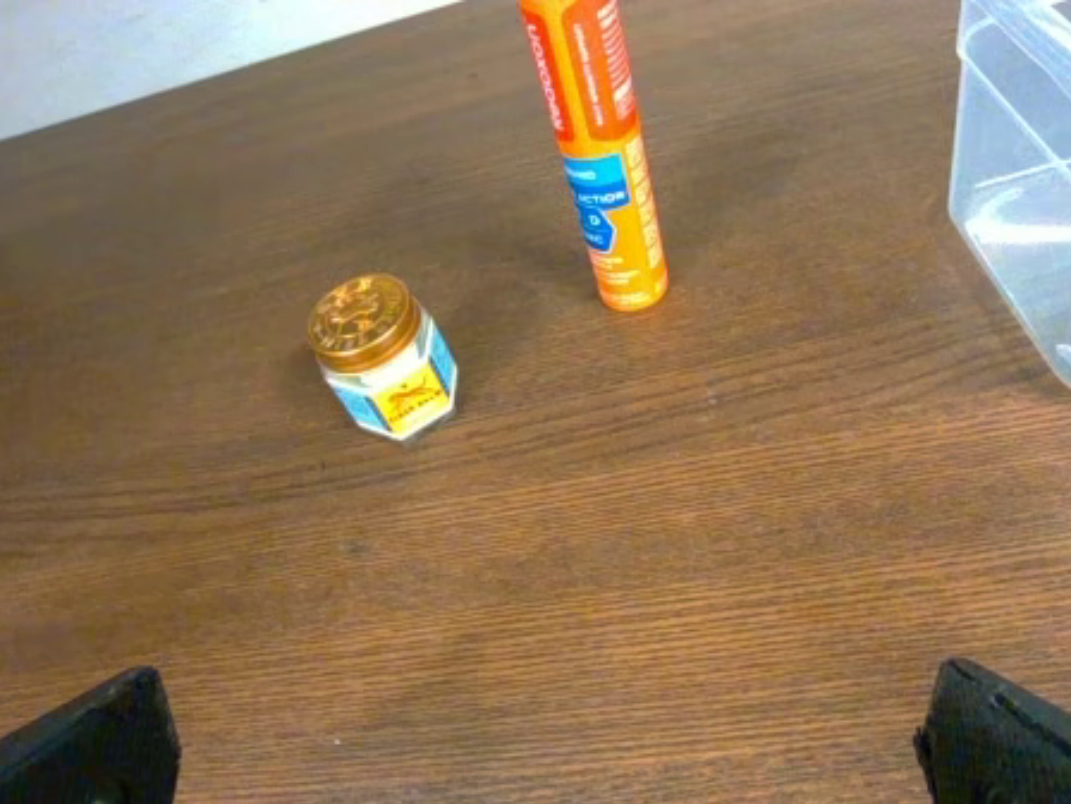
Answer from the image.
Camera-to-container near column 627, row 283 range? Use a full sentence. Answer: Measured from the camera, the container near column 627, row 283 is 29.7 cm away.
Can I get the width of the small gold-lidded jar near column 376, row 338? Use a full sentence. Answer: Edge to edge, the small gold-lidded jar near column 376, row 338 spans 4.2 cm.
Guess how far the small gold-lidded jar near column 376, row 338 is from the lens. Use a full sentence. Answer: In camera coordinates, the small gold-lidded jar near column 376, row 338 has a depth of 26.1 cm.
The container near column 627, row 283 from the small gold-lidded jar near column 376, row 338, distance? Reply in plain English. Answer: Straight-line distance, the container near column 627, row 283 to the small gold-lidded jar near column 376, row 338: 9.8 cm.
Determine the length of the small gold-lidded jar near column 376, row 338. Use a full sentence. Answer: Judging from the image, the small gold-lidded jar near column 376, row 338 is about 5.8 cm long.
